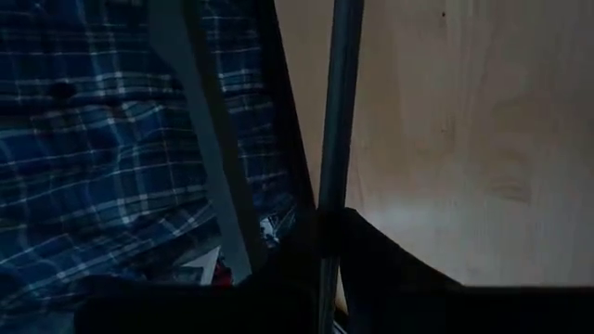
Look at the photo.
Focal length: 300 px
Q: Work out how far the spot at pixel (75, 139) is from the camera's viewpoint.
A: 0.291 m.
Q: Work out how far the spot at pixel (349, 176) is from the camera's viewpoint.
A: 0.317 m.
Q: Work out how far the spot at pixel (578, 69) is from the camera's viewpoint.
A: 0.140 m.
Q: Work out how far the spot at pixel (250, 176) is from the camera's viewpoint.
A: 0.352 m.
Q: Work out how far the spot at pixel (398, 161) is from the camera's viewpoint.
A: 0.254 m.
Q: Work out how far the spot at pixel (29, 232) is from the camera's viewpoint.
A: 0.252 m.
